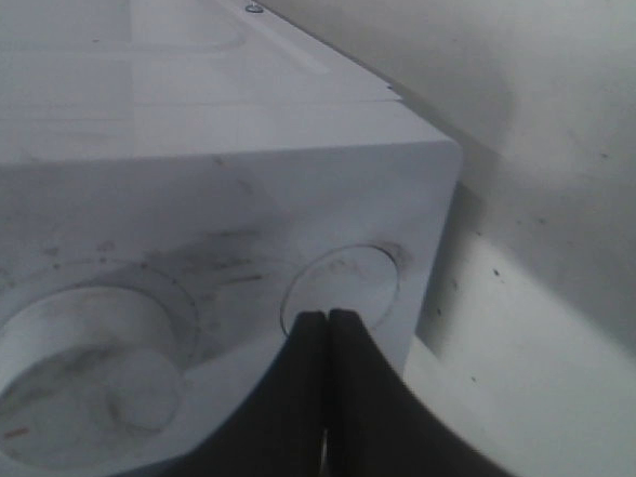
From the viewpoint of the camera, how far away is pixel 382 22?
0.198 m

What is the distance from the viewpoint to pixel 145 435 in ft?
0.398

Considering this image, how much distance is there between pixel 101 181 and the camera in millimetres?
103

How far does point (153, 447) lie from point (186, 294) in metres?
0.051

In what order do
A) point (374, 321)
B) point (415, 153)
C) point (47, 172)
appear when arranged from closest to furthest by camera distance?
point (47, 172)
point (415, 153)
point (374, 321)

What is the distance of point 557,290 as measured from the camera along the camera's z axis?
0.138m

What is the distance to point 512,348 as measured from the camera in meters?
0.156

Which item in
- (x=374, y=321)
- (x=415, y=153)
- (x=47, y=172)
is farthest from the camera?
(x=374, y=321)

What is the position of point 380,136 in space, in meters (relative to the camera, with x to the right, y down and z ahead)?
(0.015, -0.025, 0.130)

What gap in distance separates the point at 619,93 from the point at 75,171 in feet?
0.370

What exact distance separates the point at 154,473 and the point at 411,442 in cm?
10.9

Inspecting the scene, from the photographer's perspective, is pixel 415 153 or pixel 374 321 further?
pixel 374 321

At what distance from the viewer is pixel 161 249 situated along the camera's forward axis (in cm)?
11.6

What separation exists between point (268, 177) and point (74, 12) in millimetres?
135

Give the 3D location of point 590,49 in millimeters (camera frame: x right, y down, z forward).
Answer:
(62, -43, 121)

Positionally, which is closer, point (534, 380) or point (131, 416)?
point (131, 416)

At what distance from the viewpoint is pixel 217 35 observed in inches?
7.81

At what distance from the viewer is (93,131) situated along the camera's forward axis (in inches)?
4.36

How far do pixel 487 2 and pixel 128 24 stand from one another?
0.126m

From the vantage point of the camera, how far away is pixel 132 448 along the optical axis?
0.401 feet

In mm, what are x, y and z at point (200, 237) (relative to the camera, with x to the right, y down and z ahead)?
(-26, 0, 118)

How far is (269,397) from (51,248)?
55 mm
